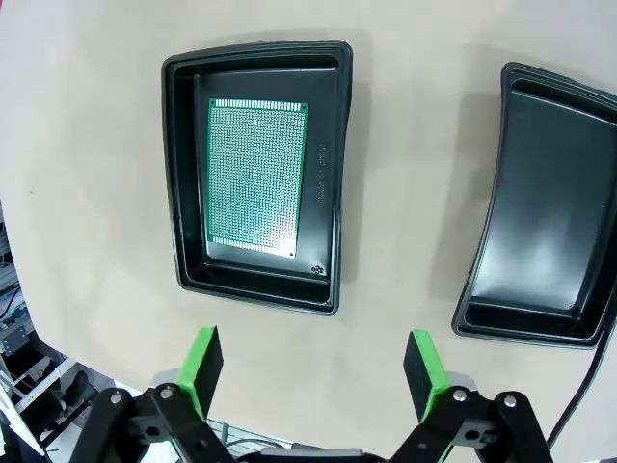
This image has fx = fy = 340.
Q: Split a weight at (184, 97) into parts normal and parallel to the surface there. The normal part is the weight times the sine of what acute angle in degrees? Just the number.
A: 11
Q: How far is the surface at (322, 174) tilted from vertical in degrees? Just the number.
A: 89
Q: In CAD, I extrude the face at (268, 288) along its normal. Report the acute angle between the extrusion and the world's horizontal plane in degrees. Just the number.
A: 15
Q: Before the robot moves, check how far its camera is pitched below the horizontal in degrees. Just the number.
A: 67
